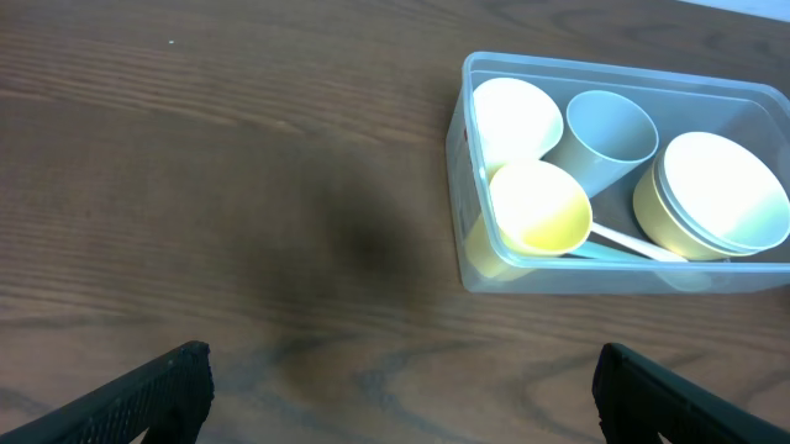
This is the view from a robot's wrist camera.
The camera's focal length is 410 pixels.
> Along the gripper's pointing direction, would the yellow bowl at pixel (668, 233) lie beyond a 0.4m advance? (Y/N)
N
> Tell me which way, left or right, the TCP should go for the yellow bowl at pixel (668, 233). Tell me briefly.
My answer: right.
